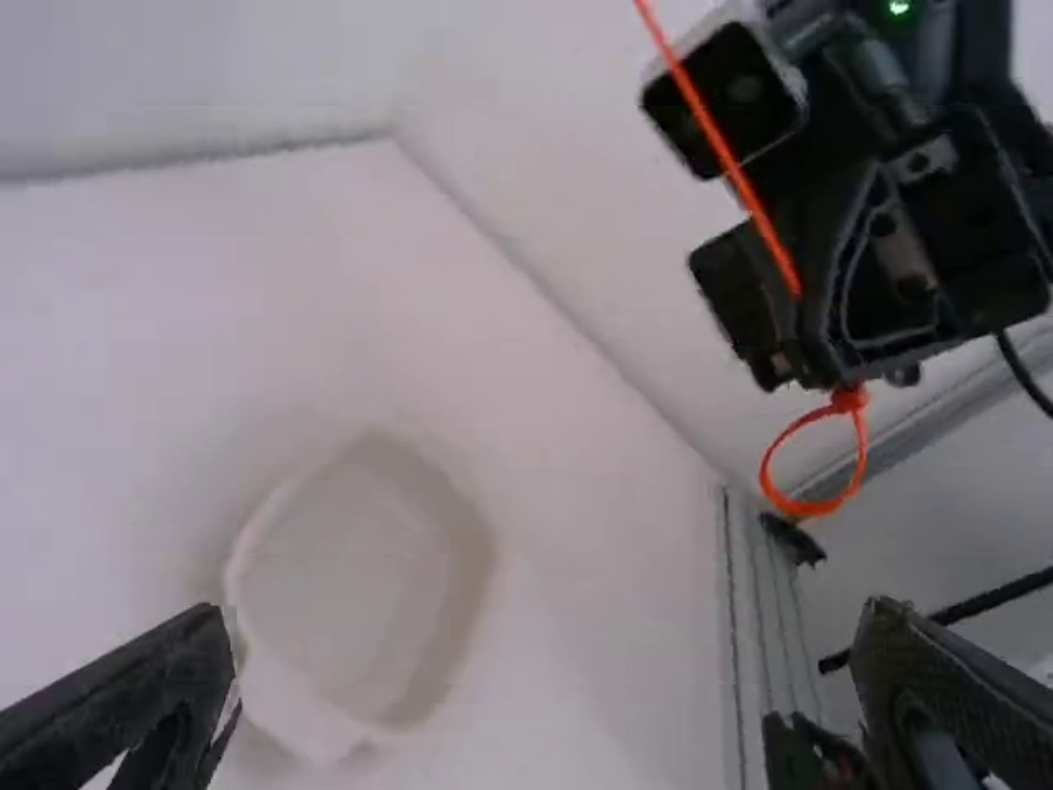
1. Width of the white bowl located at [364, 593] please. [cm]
14.2
